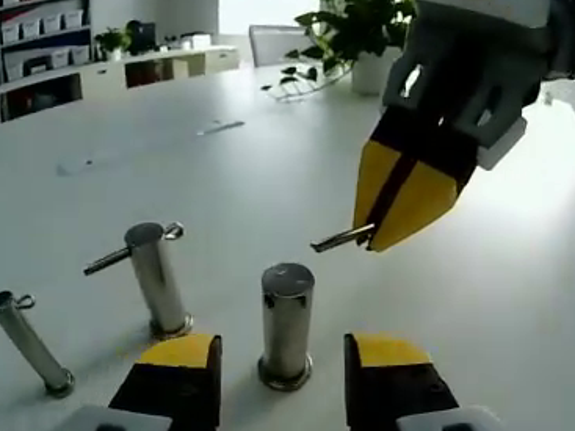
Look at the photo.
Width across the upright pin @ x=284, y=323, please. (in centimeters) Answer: Around 1.8cm, I'd say.
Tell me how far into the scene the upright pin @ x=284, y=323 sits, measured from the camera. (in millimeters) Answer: Roughly 118mm from the viewpoint.
